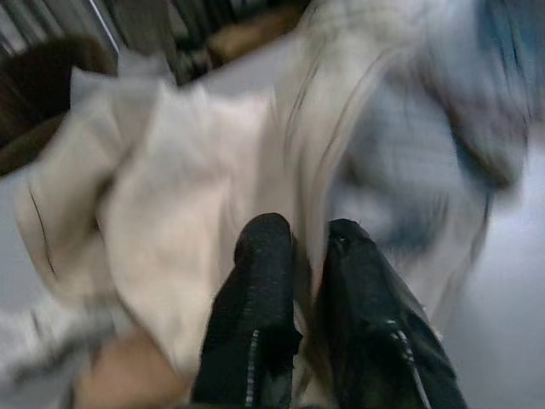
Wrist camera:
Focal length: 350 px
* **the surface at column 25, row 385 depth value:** 0.234 metres
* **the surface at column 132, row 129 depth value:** 0.266 metres
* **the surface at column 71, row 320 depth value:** 0.240 metres
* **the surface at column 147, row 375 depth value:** 0.207 metres
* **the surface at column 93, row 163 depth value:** 0.250 metres
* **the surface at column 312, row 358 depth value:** 0.073 metres
